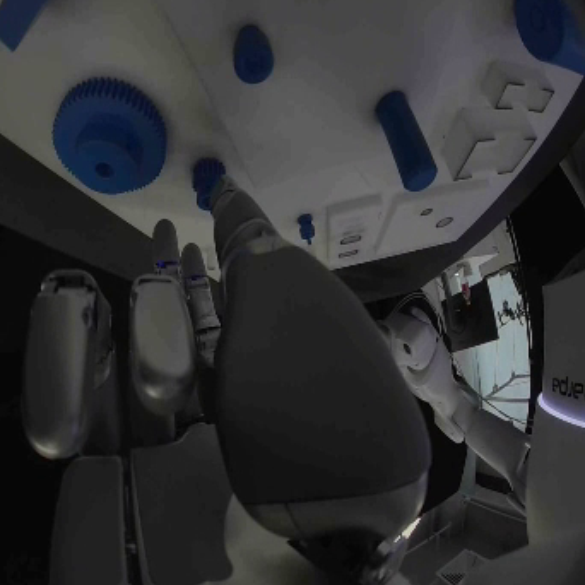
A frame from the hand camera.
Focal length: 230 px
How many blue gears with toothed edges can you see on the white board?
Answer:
Two
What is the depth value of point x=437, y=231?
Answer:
0.273 meters
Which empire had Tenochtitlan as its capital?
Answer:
Tenochtitlan was the capital of the Aztec Empire.
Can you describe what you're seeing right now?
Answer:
My dark grey robotic hand is reaching toward a white board holding blue gears, pegs and other parts, with a white robot arm in the background at right.
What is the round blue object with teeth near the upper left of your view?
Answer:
A large blue gear
